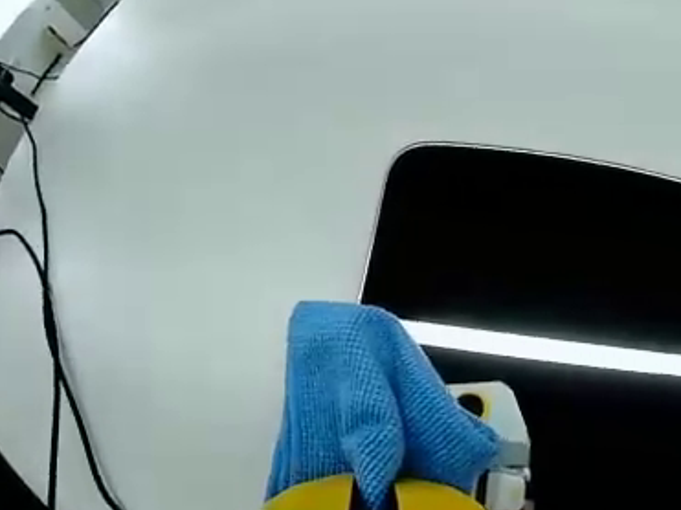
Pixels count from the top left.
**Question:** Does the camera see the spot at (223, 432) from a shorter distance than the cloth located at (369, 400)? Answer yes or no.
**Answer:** No

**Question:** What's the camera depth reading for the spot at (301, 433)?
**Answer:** 4.3 in

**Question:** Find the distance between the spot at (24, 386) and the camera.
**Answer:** 8.3 in

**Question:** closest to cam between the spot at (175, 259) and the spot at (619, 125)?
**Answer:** The spot at (619, 125)

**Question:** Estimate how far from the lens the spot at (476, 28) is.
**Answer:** 7.7 in

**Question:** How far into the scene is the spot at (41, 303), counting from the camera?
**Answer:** 9.2 in

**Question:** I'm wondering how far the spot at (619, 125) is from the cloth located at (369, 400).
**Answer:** 6.7 in

